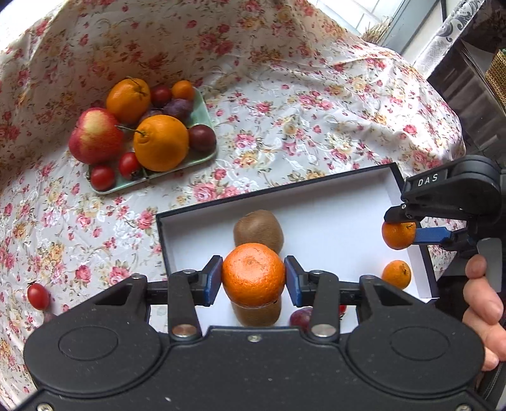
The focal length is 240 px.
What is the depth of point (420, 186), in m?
0.137
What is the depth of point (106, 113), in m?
0.233
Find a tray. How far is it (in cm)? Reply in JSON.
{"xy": [331, 217], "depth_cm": 29.6}
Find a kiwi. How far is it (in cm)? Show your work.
Position in the image: (259, 226)
Edges: (235, 225), (282, 233)
Size in the image = √((282 − 235)² + (233 − 225)²) = 48 px
Actual size ≈ 5.0 cm
Distance from the camera = focal length × actual size ÷ size in the image = 240 × 5.0 ÷ 48 = 25.0 cm
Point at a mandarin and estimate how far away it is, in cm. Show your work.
Position in the image: (253, 270)
Edges: (222, 275), (285, 275)
Size in the image = 285 − 222 = 63 px
Actual size ≈ 3.6 cm
Distance from the camera = focal length × actual size ÷ size in the image = 240 × 3.6 ÷ 63 = 13.7 cm
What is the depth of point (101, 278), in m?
0.231
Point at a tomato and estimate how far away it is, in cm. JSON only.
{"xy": [102, 179], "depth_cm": 24.8}
